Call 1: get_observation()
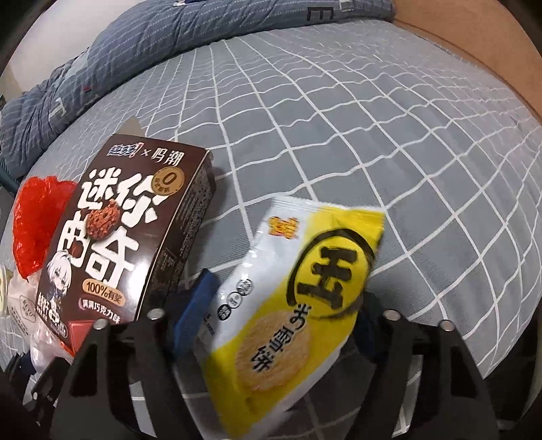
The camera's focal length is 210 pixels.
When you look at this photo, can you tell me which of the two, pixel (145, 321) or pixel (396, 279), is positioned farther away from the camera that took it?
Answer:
pixel (396, 279)
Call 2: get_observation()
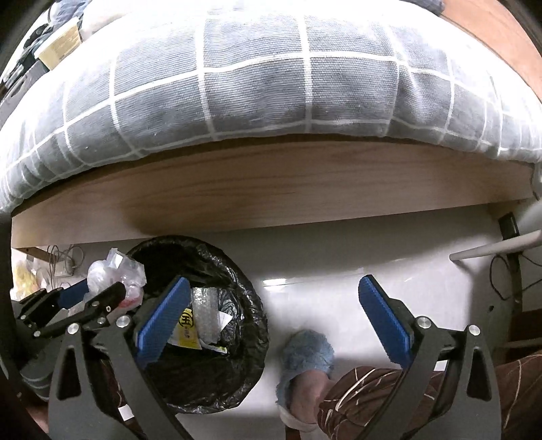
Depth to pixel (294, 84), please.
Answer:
about 8.0 cm
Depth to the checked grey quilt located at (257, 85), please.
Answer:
about 7.9 cm
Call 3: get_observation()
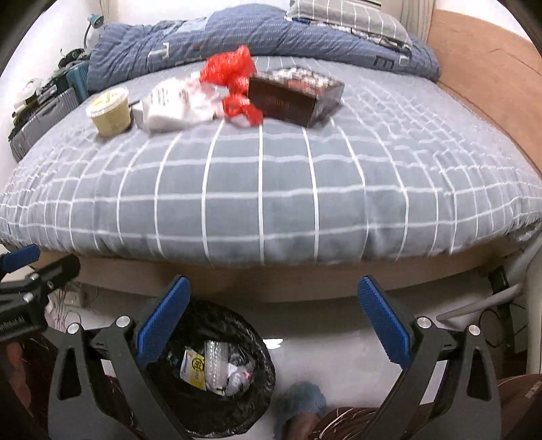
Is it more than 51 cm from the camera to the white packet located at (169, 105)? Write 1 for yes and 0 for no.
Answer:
0
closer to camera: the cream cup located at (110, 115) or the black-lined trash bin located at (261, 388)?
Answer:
the cream cup
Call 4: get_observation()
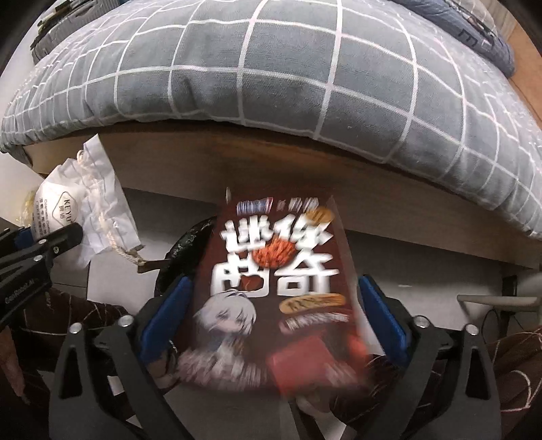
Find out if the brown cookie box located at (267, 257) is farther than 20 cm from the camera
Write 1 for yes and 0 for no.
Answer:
0
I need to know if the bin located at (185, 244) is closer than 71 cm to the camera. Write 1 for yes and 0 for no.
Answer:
1
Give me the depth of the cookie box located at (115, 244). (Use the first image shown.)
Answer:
about 8.5 cm
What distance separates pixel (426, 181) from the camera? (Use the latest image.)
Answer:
about 15.5 cm
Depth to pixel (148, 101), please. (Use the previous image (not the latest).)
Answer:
about 20.5 cm
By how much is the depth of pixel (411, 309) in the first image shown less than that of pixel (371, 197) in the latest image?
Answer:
11.4 cm
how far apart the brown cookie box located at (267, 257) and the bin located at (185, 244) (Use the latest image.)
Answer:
about 22.6 cm
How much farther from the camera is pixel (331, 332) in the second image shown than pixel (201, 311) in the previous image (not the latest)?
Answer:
8.9 cm
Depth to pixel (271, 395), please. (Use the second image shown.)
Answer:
about 39.3 cm
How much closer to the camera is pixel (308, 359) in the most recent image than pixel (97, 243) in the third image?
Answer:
10.1 cm
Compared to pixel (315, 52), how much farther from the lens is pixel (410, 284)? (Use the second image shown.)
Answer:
about 42.0 cm
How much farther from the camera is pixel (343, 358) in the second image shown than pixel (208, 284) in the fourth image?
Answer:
32.1 cm
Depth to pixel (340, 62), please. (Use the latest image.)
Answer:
about 8.5 cm
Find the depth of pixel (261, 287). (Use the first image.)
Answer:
about 9.1 cm
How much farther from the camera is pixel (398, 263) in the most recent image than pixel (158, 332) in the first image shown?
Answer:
49.2 cm
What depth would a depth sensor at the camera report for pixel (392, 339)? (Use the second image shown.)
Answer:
about 6.9 cm
